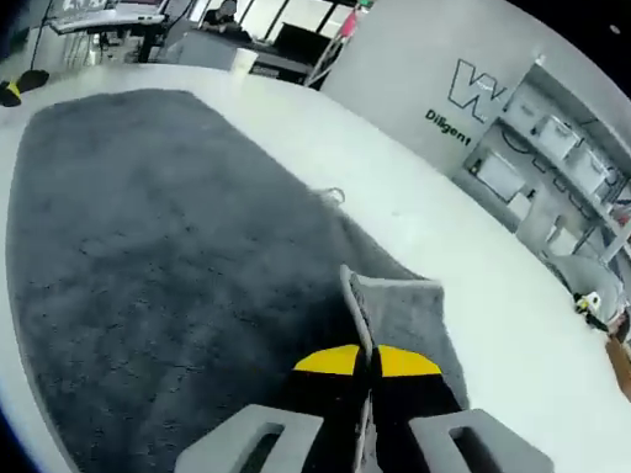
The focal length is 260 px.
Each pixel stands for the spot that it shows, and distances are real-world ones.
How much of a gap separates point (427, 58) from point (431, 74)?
0.181 meters

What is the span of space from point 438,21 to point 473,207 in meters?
2.353

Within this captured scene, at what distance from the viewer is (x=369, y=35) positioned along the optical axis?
81.94 inches

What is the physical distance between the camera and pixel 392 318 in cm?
19.1

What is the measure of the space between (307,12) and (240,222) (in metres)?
4.365

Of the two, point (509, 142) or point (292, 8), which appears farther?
point (292, 8)

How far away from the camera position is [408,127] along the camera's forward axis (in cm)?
232.9

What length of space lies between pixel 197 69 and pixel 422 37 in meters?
2.392

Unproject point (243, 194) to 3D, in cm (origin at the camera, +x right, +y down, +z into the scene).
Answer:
(-7.2, -4.1, 24.8)

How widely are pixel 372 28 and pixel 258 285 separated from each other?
292.1 cm

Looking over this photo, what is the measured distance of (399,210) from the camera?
1.313 ft

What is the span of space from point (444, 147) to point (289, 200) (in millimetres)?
2440

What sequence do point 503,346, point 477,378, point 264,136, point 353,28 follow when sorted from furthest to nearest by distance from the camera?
point 353,28, point 264,136, point 503,346, point 477,378

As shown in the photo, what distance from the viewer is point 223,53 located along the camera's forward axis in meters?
1.720

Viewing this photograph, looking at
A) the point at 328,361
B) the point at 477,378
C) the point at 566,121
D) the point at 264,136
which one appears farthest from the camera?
the point at 566,121

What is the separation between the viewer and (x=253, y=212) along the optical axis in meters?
0.235

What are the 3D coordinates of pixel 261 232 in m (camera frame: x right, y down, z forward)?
(-0.046, -0.003, 0.220)

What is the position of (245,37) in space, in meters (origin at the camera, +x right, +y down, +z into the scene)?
(-0.806, -1.973, 2.017)

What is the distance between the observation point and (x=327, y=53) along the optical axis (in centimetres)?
220.9

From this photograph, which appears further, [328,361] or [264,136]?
[264,136]

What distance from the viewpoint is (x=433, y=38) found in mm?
1820

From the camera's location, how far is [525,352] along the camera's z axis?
0.247 meters

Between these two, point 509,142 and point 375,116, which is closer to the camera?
point 509,142
